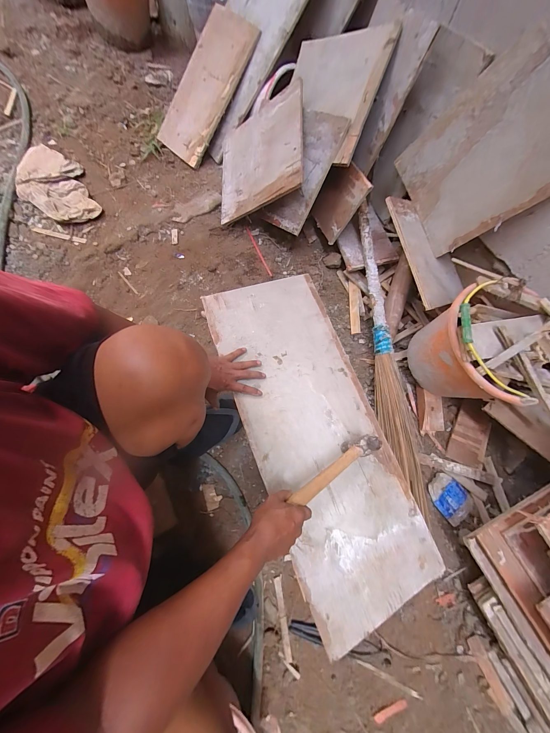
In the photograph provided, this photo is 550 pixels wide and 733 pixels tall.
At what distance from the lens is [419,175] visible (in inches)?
29.65

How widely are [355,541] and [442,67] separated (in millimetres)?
1114

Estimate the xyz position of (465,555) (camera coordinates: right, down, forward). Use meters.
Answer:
(0.497, 0.492, 0.696)

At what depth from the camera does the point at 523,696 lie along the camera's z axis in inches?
22.87

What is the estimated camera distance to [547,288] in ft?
2.176

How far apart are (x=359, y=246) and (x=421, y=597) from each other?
0.993 meters

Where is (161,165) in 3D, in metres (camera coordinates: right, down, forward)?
(-0.442, -0.789, 1.047)

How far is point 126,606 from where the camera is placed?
30.8 cm

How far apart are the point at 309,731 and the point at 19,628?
80.0cm

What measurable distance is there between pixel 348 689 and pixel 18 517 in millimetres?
816

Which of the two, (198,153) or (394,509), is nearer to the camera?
(394,509)

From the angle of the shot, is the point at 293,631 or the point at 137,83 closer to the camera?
the point at 293,631

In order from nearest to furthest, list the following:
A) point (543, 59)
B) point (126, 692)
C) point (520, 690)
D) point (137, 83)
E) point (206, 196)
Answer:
point (126, 692) < point (543, 59) < point (520, 690) < point (206, 196) < point (137, 83)

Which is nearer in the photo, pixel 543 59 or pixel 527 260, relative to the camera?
pixel 543 59

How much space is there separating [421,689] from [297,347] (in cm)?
82.7

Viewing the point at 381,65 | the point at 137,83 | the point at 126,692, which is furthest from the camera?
the point at 137,83

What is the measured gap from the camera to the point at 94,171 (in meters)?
1.015

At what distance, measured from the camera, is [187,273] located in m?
0.906

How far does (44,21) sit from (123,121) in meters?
0.816

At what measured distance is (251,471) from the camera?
29.01 inches

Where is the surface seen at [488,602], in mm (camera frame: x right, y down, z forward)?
(473, 523, 591)

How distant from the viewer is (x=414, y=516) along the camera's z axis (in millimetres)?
625

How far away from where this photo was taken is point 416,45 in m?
0.637
